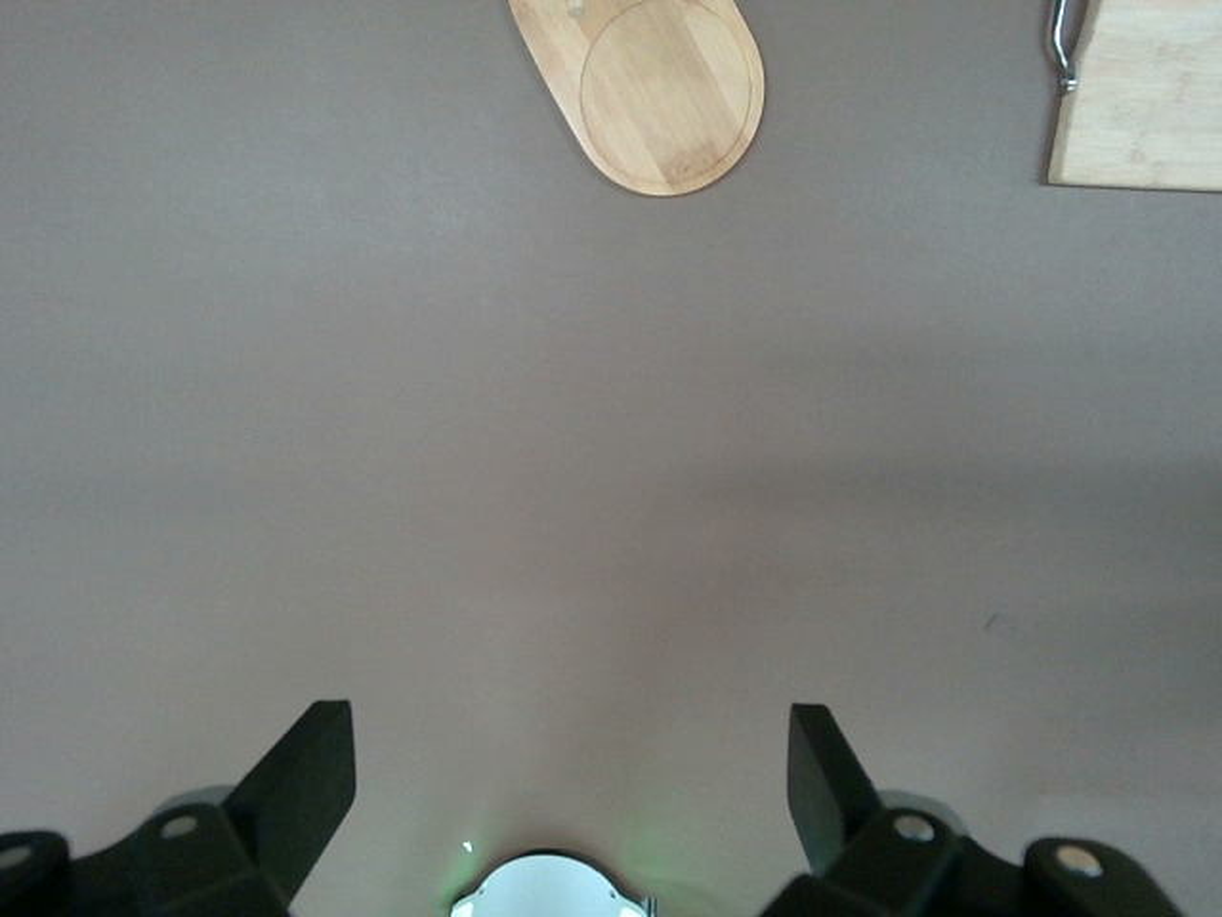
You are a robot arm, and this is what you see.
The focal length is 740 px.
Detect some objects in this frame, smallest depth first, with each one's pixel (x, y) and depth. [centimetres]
1. wooden cutting board: [1144, 109]; 50.7 cm
2. wooden cutting board: [663, 98]; 51.9 cm

